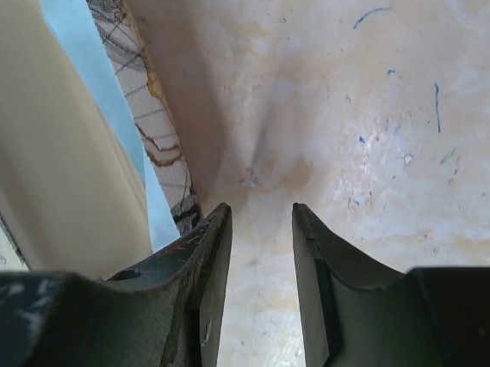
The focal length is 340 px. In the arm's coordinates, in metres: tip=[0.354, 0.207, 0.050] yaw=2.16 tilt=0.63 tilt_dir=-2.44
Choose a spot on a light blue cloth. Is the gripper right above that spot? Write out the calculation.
Light blue cloth: pixel (66, 14)
Spot straight below the gripper: (269, 185)
Offset right in the picture ≈ -0.091 m
Offset up in the picture ≈ 0.084 m
Picture right, in the arm's axes = (cos(yaw), sin(yaw)) = (cos(2.16), sin(2.16)) = (-0.556, 0.831)
Picture up, in the arm's axes = (-sin(yaw), cos(yaw)) = (-0.831, -0.556)
Move = offset right * picture right + offset up * picture up = -0.091 * (-0.556, 0.831) + 0.084 * (-0.831, -0.556) = (-0.019, -0.122) m
New position = tip + move = (0.354, 0.207) + (-0.019, -0.122) = (0.335, 0.085) m
Length of the move = sqrt((-0.019)^2 + (-0.122)^2) = 0.123 m
Lined up (within 0.02 m)? 0.123 >= 0.02, so no
